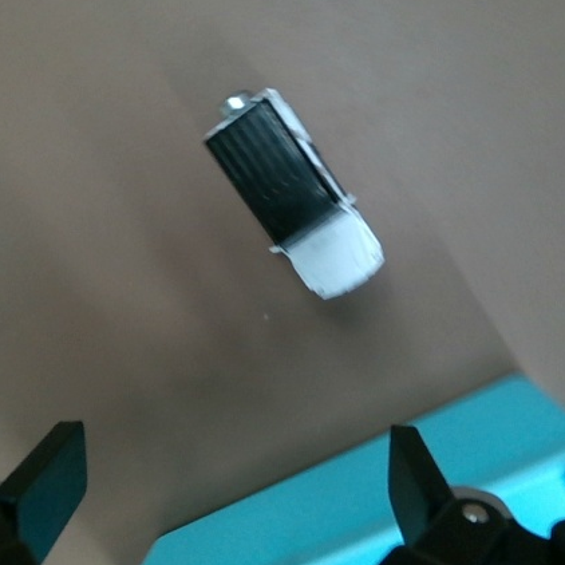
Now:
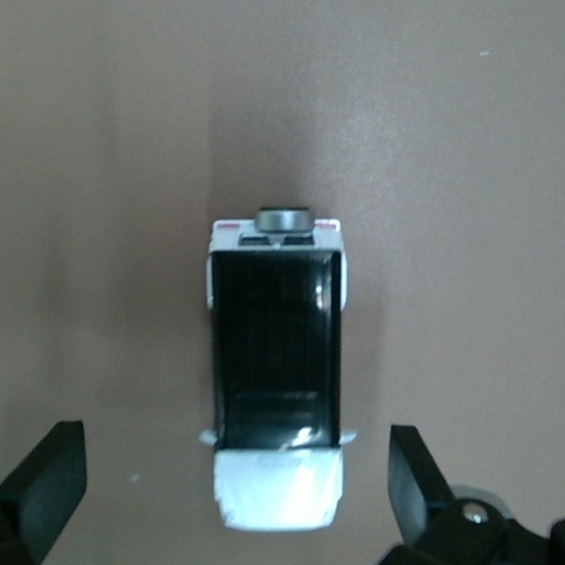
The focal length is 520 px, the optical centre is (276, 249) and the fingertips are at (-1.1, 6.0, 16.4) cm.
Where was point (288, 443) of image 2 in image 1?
[317, 222]
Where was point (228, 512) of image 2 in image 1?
[318, 289]
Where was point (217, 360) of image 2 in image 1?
[245, 199]
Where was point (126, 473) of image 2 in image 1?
[260, 313]
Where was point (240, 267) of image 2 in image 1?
[220, 140]
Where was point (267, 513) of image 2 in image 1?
[339, 275]
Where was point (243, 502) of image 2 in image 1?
[321, 278]
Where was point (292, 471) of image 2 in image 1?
[334, 240]
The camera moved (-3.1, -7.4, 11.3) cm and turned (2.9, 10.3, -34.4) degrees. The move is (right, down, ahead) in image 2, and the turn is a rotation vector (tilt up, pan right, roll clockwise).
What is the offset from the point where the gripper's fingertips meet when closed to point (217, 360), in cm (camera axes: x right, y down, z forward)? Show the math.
In image 1: (245, 199)
Lens distortion: small
Corrected for the turn = (245, 199) rotated by (-2.9, -10.3, 34.4) degrees = (182, 187)
Shift in y = 187 - 360 = -173 px
Pixels from centre = 187 - 249 = -62 px
Depth = (focal length * move down - pixels from centre * move ahead) / shift = (520 * (-7.4) - (-62) * 11.3) / (-173) = (-3848 - (-700.6)) / (-173) = -3147.4 / (-173) = 18.2 cm
Right of the camera = (x - centre x) * depth / focal length = (217 - 276) * 18.2 / 520 = -2.1 cm
Down from the camera = (y - centre y) * depth / focal length = (360 - 249) * 18.2 / 520 = 3.9 cm
From the fingertips = (right, down, depth) - fingertips = (-2.1, 3.9, 18.2) - (-1.1, 6.0, 16.4) = (-1.0, -2.1, 1.8) cm
Between the fingers? no
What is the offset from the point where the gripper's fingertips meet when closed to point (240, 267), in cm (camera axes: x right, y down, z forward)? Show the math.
In image 1: (220, 140)
Lens distortion: small
Corrected for the turn = (220, 140) rotated by (-2.9, -10.3, 34.4) degrees = (195, 123)
Shift in y = 123 - 267 = -144 px
Pixels from centre = 123 - 249 = -126 px
Depth = (focal length * move down - pixels from centre * move ahead) / shift = (520 * (-7.4) - (-126) * 11.3) / (-144) = (-3848 - (-1423.8)) / (-144) = -2424.2 / (-144) = 16.8 cm
Right of the camera = (x - centre x) * depth / focal length = (240 - 276) * 16.8 / 520 = -1.2 cm
Down from the camera = (y - centre y) * depth / focal length = (267 - 249) * 16.8 / 520 = 0.6 cm
From the fingertips = (right, down, depth) - fingertips = (-1.2, 0.6, 16.8) - (-1.1, 6.0, 16.4) = (-0.1, -5.4, 0.4) cm
Between the fingers? no
